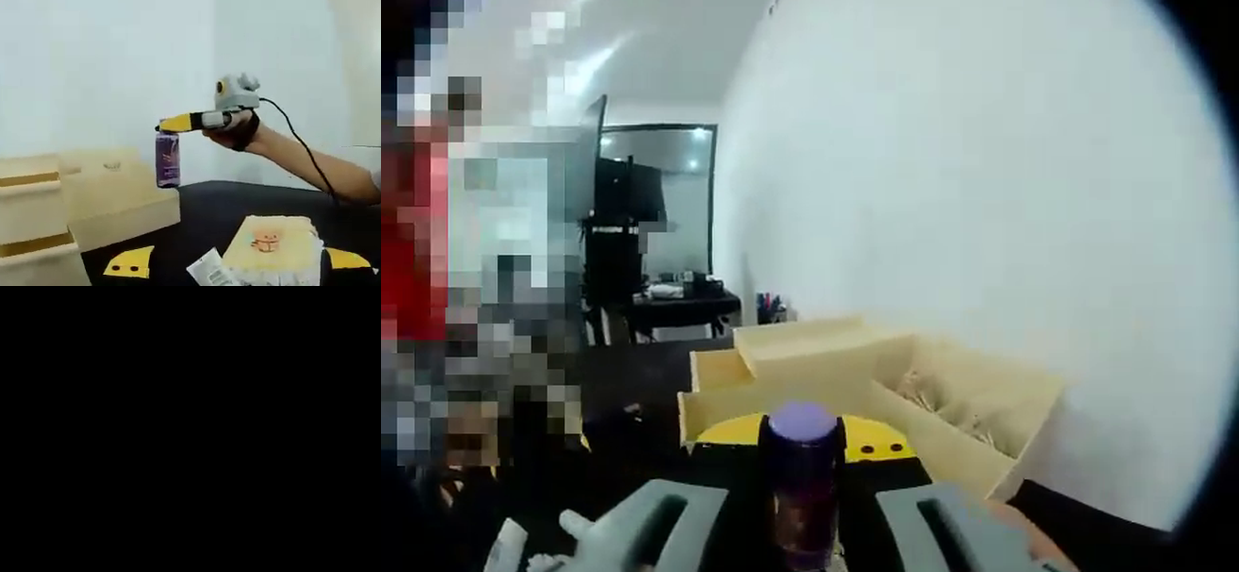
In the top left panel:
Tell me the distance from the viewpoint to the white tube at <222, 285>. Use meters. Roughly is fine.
0.14 meters
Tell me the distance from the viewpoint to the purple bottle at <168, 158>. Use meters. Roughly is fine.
0.32 meters
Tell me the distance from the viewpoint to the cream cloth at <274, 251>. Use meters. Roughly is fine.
0.20 meters
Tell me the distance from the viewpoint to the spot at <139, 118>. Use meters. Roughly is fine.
0.58 meters
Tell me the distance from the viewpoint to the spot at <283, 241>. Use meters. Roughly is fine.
0.21 meters
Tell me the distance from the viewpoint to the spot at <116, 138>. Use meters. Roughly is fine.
0.53 meters
